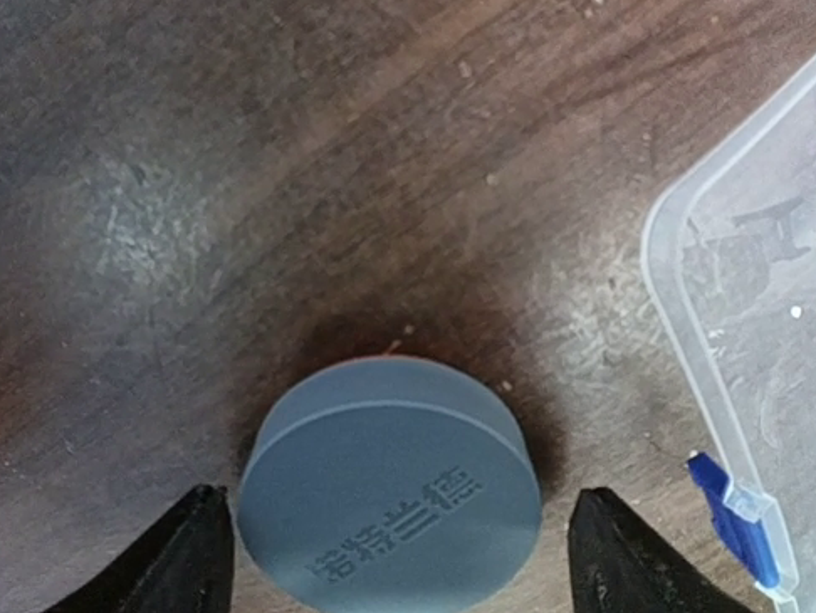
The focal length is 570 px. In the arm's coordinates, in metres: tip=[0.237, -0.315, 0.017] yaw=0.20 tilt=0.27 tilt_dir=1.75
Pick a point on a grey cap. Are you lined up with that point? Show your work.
Grey cap: pixel (390, 497)
Where the gripper would land: (402, 521)
Offset right in the picture ~ -0.002 m
Offset up in the picture ~ 0.013 m
Picture right, in the arm's axes = (cos(yaw), sin(yaw)) = (cos(0.20), sin(0.20)) = (0.980, 0.199)
Picture up, in the arm's axes = (-sin(yaw), cos(yaw)) = (-0.199, 0.980)
Move = offset right * picture right + offset up * picture up = -0.002 * (0.980, 0.199) + 0.013 * (-0.199, 0.980) = (-0.005, 0.012) m
New position = tip + move = (0.237, -0.315) + (-0.005, 0.012) = (0.232, -0.303) m
Distance to move = sqrt((-0.005)**2 + 0.012**2) = 0.013 m
Lined up (within 0.02 m)? 0.013 < 0.02, so yes
